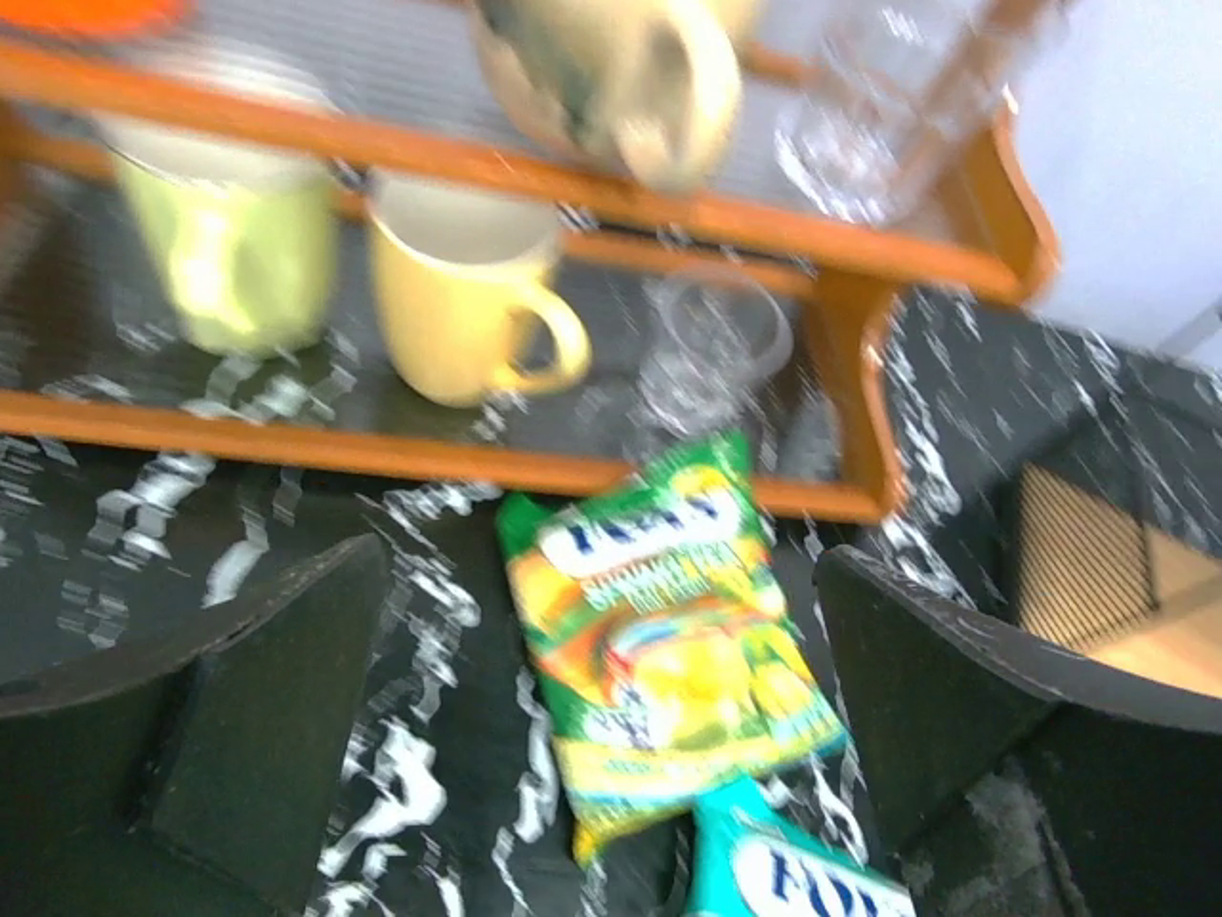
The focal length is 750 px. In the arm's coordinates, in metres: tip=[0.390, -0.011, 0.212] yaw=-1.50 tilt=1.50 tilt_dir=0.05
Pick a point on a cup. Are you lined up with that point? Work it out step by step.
Cup: at (464, 256)
Spot straight below the gripper: (475, 785)
Offset right in the image ≈ -0.040 m
Offset up in the image ≈ 0.175 m
Image right, in the arm's axes = (cos(yaw), sin(yaw)) = (cos(-1.50), sin(-1.50)) = (0.071, -0.997)
Image up, in the arm's axes = (-sin(yaw), cos(yaw)) = (0.997, 0.071)
Move = offset right × image right + offset up × image up = -0.040 × (0.071, -0.997) + 0.175 × (0.997, 0.071) = (0.172, 0.052) m
Goal = tip + move = (0.390, -0.011) + (0.172, 0.052) = (0.562, 0.041) m
Distance to move = √(0.172² + 0.052²) = 0.180 m
Lined up (within 0.02 m)? 0.180 ≥ 0.02, so no
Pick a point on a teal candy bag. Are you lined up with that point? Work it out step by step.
Teal candy bag: at (760, 868)
Spot straight below the gripper: (475, 785)
Offset right in the image ≈ 0.111 m
Offset up in the image ≈ -0.029 m
Image right, in the arm's axes = (cos(yaw), sin(yaw)) = (cos(-1.50), sin(-1.50)) = (0.071, -0.997)
Image up, in the arm's axes = (-sin(yaw), cos(yaw)) = (0.997, 0.071)
Move = offset right × image right + offset up × image up = 0.111 × (0.071, -0.997) + (-0.029) × (0.997, 0.071) = (-0.021, -0.113) m
Goal = tip + move = (0.390, -0.011) + (-0.021, -0.113) = (0.369, -0.124) m
Distance to move = √((-0.021)² + (-0.113)²) = 0.115 m
Lined up (within 0.02 m)? 0.115 ≥ 0.02, so no
